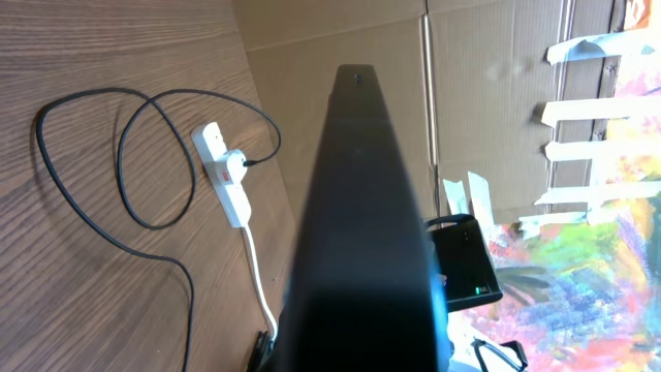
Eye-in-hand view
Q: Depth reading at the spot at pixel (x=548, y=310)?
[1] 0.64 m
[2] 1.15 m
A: 2
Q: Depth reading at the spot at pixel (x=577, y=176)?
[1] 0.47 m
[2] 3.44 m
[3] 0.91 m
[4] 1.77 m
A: 3
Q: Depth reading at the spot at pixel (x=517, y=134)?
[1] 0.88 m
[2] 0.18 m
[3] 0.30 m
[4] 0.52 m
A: 1
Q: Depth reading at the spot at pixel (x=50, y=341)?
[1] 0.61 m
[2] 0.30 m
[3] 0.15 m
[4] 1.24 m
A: 2
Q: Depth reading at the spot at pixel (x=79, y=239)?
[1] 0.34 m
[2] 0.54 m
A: 1
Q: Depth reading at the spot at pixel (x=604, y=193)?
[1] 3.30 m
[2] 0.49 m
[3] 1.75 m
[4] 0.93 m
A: 4
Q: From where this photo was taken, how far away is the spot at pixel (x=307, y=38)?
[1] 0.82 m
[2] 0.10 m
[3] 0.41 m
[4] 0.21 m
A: 1
